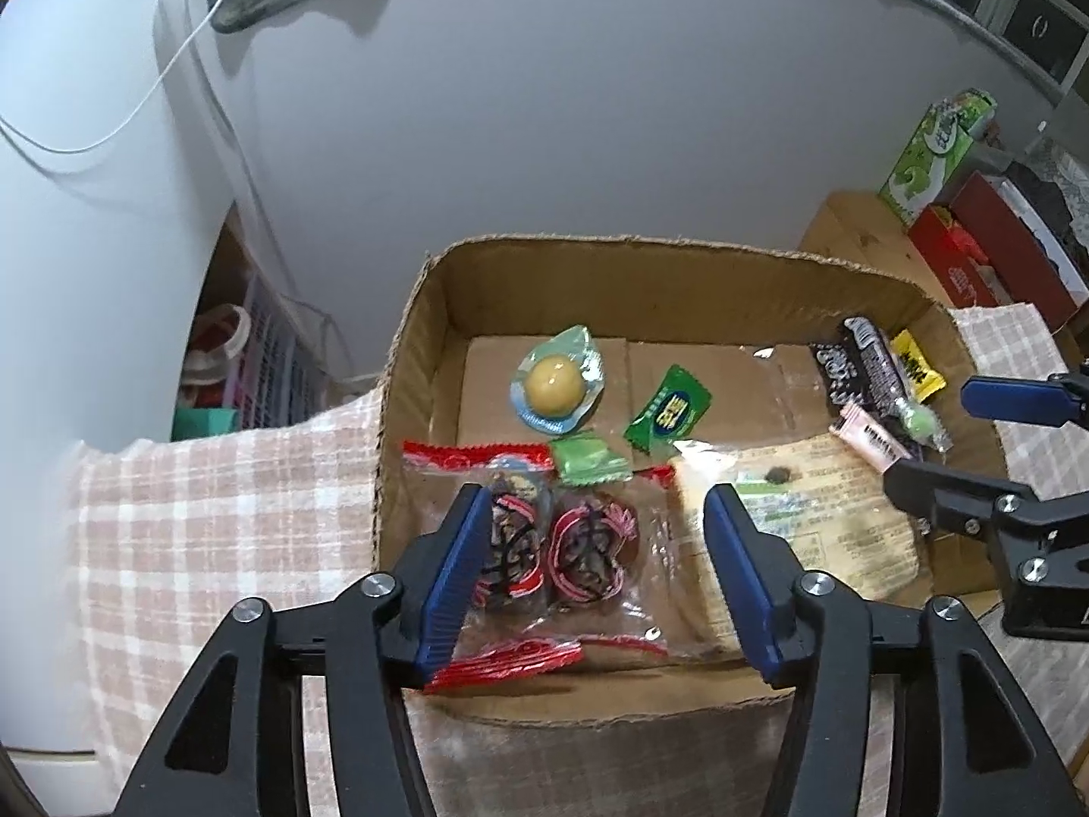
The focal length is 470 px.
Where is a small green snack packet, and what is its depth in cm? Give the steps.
Pixel: (680, 400)
Opposite edges: (649, 400), (690, 429)
Size in the image = sqrt((690 - 649)**2 + (429 - 400)**2) = 50 px
Real size ~ 2.3 cm
Distance from the camera = focal length * real size / size in the image = 470 * 2.3 / 50 = 21.6 cm
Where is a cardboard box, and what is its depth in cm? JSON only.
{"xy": [705, 309], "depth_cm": 21.5}
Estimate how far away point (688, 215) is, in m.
0.725
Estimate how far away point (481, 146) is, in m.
0.522
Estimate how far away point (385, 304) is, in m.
0.721
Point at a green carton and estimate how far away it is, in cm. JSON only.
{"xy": [949, 127], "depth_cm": 54.8}
